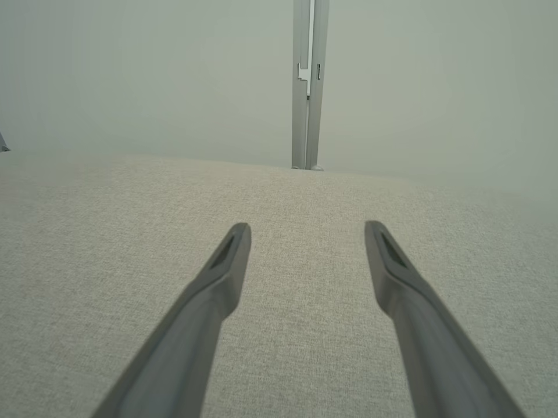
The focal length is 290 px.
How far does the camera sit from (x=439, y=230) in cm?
32.5

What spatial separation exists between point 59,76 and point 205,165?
67.1 centimetres

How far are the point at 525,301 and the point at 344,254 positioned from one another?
6.55 inches

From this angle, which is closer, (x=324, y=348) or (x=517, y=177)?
(x=324, y=348)

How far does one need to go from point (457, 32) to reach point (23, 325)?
83.6 cm

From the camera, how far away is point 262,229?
32.1 cm

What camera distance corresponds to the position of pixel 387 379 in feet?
0.620

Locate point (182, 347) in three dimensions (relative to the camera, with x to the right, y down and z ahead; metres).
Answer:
(-0.021, 0.030, 0.064)

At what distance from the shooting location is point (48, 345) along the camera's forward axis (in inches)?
8.47

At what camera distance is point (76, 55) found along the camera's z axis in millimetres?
780

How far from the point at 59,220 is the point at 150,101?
573 mm

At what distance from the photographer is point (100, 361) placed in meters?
0.205

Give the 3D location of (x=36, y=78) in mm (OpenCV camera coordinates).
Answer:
(-702, -378, 841)

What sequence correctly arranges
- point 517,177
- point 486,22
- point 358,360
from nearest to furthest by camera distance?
1. point 358,360
2. point 486,22
3. point 517,177

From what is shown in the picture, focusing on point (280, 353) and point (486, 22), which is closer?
point (280, 353)

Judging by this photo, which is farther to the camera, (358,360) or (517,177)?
(517,177)

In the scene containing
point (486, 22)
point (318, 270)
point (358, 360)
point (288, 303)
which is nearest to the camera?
point (358, 360)

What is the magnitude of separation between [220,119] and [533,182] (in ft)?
2.807

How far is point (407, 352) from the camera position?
0.228 ft

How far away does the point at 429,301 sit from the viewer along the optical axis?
0.071 metres

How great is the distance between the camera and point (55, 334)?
0.221 m

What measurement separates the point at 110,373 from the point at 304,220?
8.77 inches

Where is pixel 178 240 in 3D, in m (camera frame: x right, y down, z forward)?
(-0.103, 0.033, 0.303)
